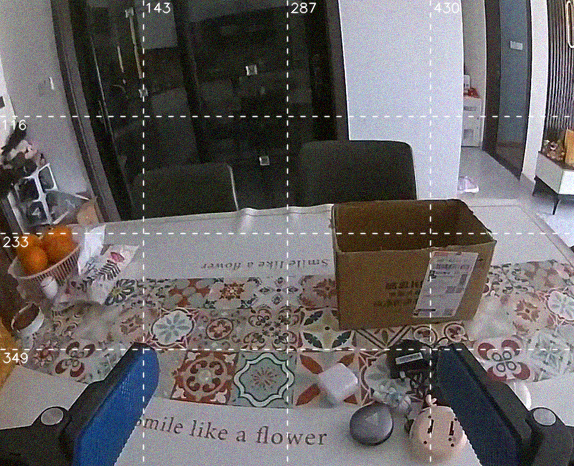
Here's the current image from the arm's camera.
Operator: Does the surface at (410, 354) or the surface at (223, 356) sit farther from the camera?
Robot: surface at (223, 356)
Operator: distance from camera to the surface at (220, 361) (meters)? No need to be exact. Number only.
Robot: 0.49
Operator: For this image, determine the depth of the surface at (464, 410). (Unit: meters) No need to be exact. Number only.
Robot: 0.08
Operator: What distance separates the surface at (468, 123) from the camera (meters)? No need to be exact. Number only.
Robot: 3.34
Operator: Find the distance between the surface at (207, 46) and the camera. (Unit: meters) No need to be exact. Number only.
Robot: 1.54
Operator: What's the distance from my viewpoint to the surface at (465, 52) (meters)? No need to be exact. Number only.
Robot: 3.27
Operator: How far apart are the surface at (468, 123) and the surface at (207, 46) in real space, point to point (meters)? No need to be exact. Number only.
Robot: 3.09
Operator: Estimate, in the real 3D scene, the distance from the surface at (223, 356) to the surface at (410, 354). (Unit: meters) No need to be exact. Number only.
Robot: 0.28
